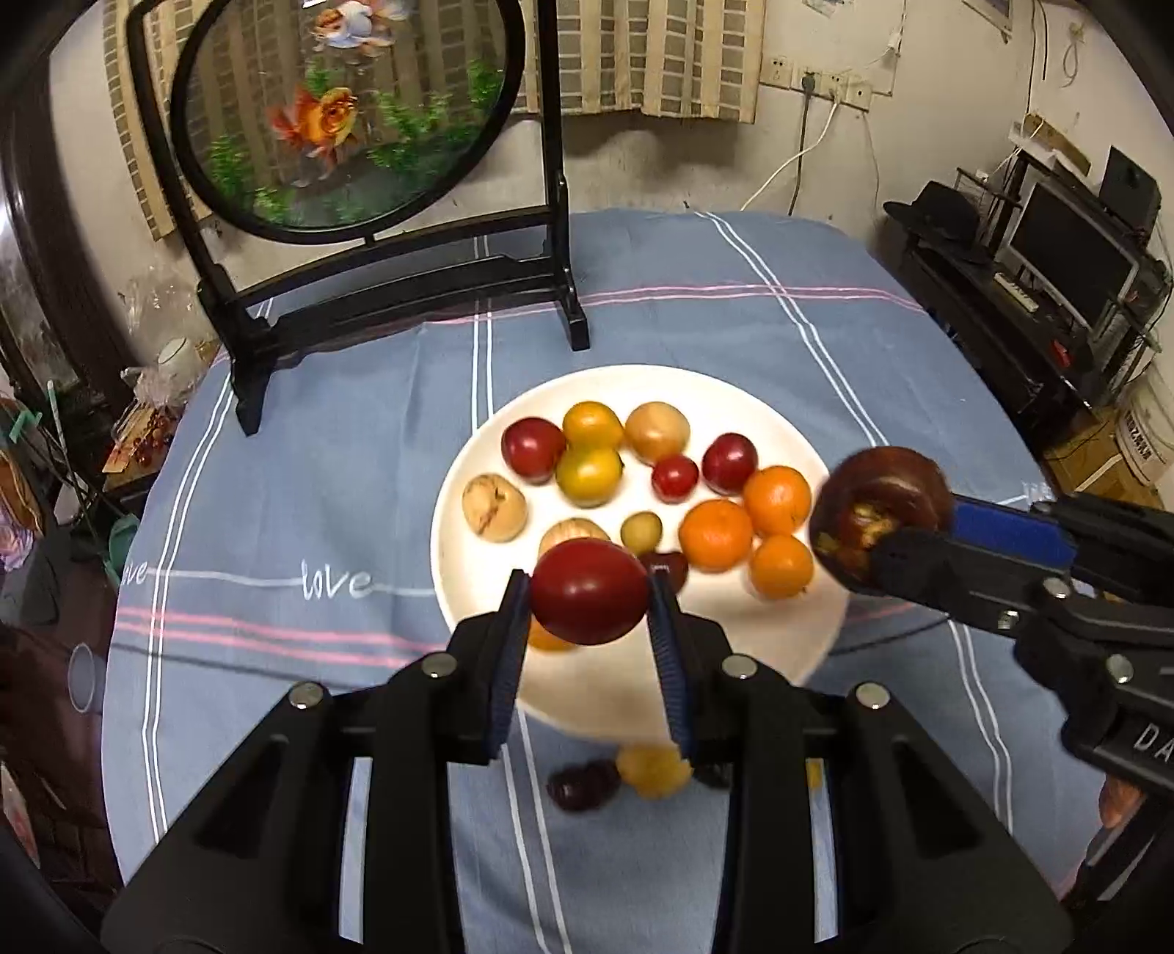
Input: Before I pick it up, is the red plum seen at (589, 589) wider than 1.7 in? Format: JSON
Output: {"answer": false}
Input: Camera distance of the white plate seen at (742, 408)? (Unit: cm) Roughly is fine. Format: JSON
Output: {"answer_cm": 31}
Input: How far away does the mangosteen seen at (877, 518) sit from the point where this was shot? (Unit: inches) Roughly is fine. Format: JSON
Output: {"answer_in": 4}
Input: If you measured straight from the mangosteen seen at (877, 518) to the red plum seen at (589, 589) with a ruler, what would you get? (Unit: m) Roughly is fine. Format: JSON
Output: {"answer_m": 0.07}
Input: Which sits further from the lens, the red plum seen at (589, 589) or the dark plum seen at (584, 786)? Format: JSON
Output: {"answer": "dark plum"}
